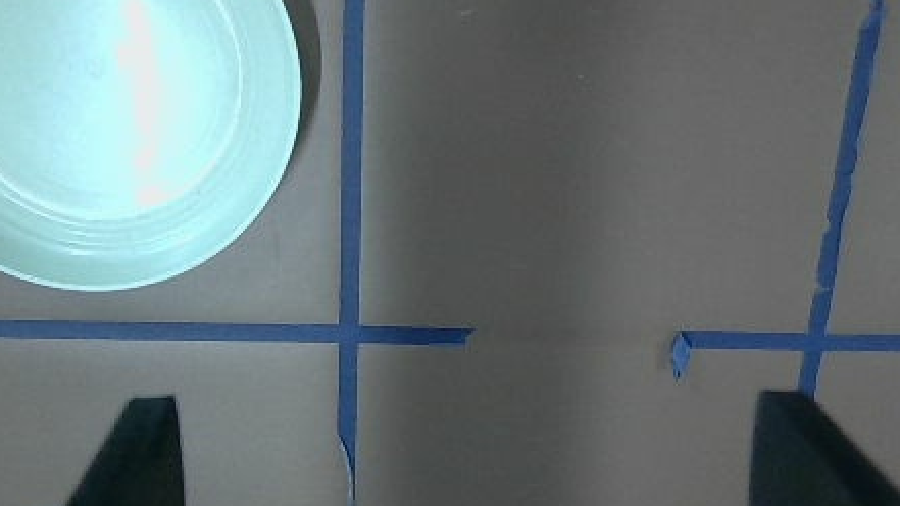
Input: Work out how far left or right the pale green plate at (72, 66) is from the claw.
Output: left by 16.7cm
Input: tcp to the pale green plate along the approach axis, how far
Output: around 29.1cm
Input: vertical gripper-frame offset to the pale green plate?
Output: up by 3.5cm
